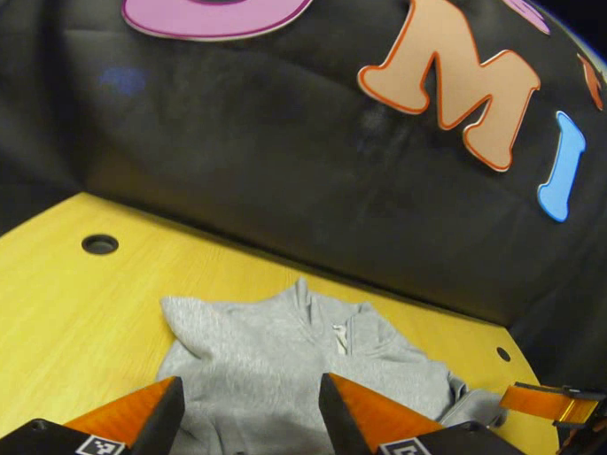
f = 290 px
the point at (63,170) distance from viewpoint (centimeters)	33.1
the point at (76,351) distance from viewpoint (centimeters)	15.6
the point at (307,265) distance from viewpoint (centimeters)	45.3
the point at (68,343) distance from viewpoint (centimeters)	15.9
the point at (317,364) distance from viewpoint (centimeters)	26.1
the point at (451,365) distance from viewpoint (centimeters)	36.7
